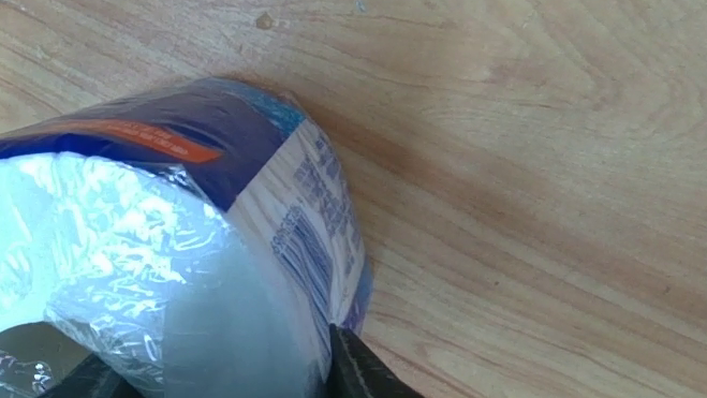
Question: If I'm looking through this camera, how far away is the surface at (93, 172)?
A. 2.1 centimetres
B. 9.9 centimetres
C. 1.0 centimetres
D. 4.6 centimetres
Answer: B

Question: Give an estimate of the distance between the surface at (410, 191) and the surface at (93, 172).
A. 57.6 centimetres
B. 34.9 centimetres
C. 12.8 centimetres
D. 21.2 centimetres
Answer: C

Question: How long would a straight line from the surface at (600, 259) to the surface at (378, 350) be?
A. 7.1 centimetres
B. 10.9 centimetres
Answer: A

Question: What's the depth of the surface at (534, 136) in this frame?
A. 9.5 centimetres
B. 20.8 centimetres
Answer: B

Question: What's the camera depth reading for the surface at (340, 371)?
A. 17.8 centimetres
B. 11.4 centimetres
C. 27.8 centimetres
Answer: B

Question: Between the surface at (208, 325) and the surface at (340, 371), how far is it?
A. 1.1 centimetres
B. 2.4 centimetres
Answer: B

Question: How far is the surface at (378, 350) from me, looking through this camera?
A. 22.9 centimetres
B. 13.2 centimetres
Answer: A

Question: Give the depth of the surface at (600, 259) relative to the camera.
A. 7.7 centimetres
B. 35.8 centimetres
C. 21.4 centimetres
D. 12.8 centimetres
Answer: C

